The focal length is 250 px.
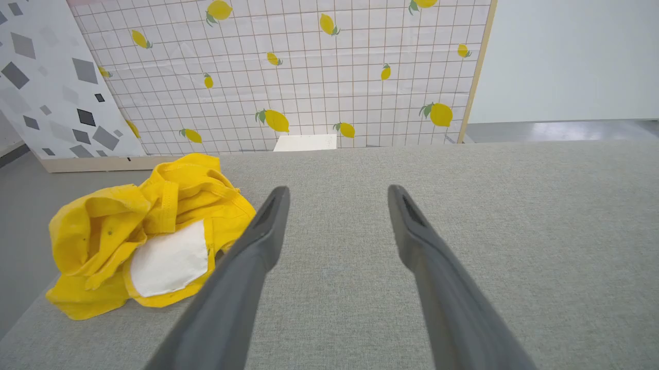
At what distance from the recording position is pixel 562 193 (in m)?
0.292

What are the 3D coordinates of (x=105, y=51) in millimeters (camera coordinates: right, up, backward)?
(-720, 397, -766)

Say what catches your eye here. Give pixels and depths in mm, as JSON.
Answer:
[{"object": "garment", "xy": [149, 234], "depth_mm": 224}]

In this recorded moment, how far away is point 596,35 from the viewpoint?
0.846 metres

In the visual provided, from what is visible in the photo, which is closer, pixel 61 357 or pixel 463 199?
pixel 61 357

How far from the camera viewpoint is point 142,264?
20.5cm

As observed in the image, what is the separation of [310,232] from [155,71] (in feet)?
2.852

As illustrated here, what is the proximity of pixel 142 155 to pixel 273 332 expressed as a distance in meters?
1.108

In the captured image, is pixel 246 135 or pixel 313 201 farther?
pixel 246 135

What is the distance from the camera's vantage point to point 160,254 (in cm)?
21.2

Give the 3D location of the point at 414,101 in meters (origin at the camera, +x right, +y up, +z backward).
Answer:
(0.286, 0.248, -0.842)

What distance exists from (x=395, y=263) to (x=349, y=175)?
151mm

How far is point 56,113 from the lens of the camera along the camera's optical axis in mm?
894

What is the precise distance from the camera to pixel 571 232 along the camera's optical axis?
245mm

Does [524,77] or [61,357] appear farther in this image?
[524,77]

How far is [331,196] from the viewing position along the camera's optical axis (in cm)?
31.7

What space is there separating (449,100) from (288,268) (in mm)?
819

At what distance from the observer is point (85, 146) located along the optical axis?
98.8cm
